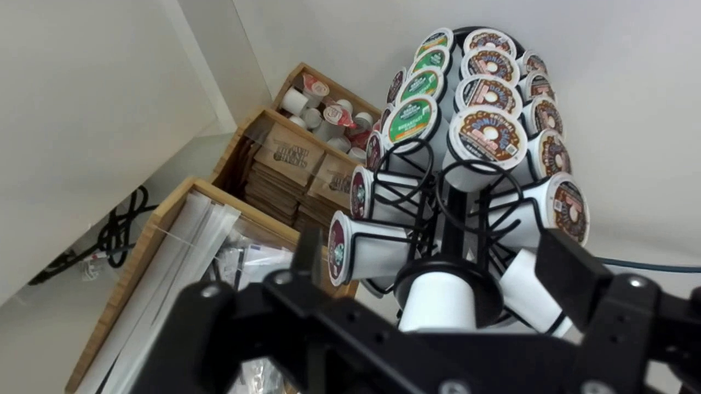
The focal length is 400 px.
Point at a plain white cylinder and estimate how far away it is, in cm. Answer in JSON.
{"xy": [439, 308], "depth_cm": 21.0}
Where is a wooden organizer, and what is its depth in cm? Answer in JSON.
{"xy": [264, 229], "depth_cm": 34.2}
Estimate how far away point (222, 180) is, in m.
0.409
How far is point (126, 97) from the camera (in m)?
0.379
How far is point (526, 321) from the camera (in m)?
0.256
